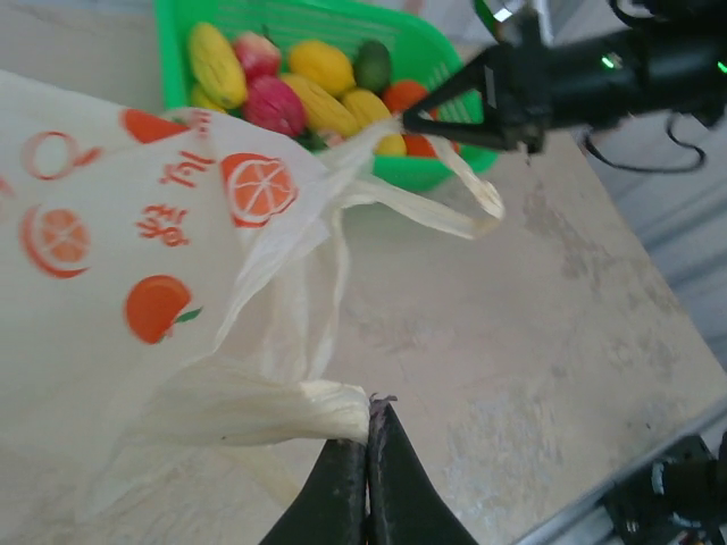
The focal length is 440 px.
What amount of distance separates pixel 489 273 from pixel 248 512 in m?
0.39

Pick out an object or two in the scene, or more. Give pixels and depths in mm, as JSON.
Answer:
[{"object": "fake fruits", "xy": [320, 64], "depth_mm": 539}]

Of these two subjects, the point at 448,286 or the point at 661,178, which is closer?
the point at 448,286

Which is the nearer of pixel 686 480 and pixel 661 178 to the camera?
pixel 686 480

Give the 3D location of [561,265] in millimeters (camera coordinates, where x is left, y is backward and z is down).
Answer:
(-289, -629, -6)

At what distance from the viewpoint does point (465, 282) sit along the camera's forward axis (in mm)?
546

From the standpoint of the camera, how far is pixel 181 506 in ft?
1.10

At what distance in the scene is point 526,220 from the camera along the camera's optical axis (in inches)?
25.32

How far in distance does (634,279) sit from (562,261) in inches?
5.60

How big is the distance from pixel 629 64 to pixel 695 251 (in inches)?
23.84

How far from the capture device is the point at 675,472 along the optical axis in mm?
490

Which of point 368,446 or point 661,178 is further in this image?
point 661,178

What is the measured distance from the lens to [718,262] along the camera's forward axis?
2.285ft

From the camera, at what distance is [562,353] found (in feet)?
1.82

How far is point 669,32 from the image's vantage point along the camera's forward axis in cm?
26.0

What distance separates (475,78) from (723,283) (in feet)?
2.15

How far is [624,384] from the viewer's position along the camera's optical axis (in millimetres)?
569

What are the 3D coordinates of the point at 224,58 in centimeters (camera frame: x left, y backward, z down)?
(14.2, -46.4, -22.3)
